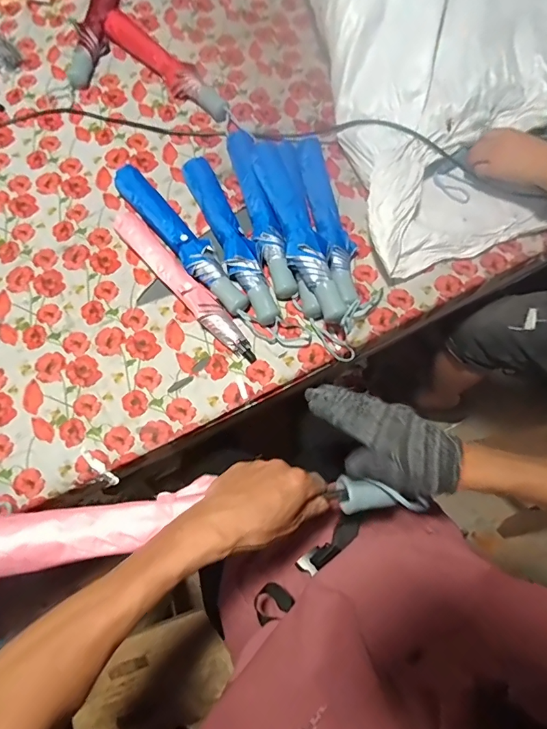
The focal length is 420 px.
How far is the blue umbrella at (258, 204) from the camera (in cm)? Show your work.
Opposite edges: (236, 130), (286, 299)
True size ≈ 30.4 cm
Size in pixels = √((286 - 236)² + (299 - 130)²) = 176 px
Distance from the camera = focal length · true size / size in pixels = 420 · 30.4 / 176 = 72.5 cm
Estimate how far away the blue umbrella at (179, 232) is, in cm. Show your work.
Opposite edges: (121, 168), (244, 311)
True size ≈ 31.7 cm
Size in pixels = √((244 - 121)² + (311 - 168)²) = 189 px
Distance from the camera = focal length · true size / size in pixels = 420 · 31.7 / 189 = 70.4 cm
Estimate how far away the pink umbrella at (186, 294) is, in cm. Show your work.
Opposite edges: (118, 214), (254, 362)
True size ≈ 32.3 cm
Size in pixels = √((254 - 118)² + (362 - 214)²) = 201 px
Distance from the camera = focal length · true size / size in pixels = 420 · 32.3 / 201 = 67.5 cm
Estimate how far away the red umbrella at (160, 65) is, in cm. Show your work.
Opposite edges: (107, 15), (227, 119)
True size ≈ 31.9 cm
Size in pixels = √((227 - 107)² + (119 - 15)²) = 159 px
Distance from the camera = focal length · true size / size in pixels = 420 · 31.9 / 159 = 84.3 cm
